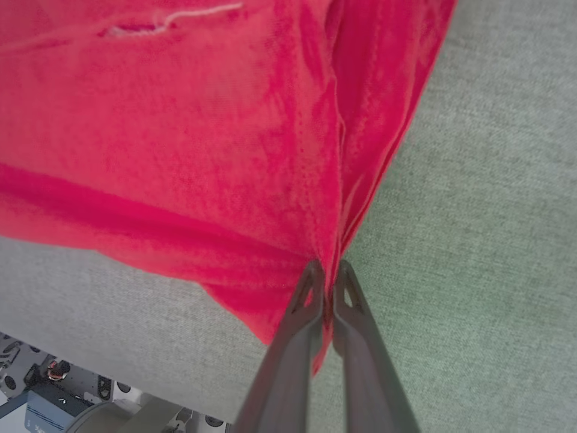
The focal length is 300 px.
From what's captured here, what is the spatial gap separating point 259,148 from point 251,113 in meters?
0.01

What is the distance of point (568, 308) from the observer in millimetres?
93

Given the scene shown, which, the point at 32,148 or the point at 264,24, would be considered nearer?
the point at 264,24

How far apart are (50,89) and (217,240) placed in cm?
8.8

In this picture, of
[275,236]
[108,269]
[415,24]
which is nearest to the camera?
[415,24]

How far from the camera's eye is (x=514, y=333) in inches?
3.92

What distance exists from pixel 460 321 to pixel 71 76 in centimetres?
17.2

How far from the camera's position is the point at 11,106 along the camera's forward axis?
128 mm

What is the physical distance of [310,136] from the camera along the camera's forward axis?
9.5cm

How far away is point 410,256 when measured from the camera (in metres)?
0.10

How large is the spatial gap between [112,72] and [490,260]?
0.15 m

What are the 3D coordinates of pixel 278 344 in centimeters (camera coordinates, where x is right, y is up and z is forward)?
(-0.2, -2.8, 6.6)

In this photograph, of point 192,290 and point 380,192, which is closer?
point 380,192

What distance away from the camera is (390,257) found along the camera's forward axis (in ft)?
0.34

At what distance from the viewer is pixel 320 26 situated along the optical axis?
86 mm

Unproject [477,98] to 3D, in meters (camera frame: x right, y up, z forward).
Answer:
(0.061, 0.038, 0.088)

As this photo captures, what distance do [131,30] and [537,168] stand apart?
0.14 metres

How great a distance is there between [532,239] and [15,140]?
20.5cm

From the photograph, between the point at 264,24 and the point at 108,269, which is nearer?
the point at 264,24

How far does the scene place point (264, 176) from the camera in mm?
105

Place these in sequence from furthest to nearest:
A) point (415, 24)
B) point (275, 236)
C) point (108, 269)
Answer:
1. point (108, 269)
2. point (275, 236)
3. point (415, 24)

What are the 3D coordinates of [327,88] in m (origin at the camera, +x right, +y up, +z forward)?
(0.012, 0.039, 0.088)

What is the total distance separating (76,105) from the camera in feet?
0.39
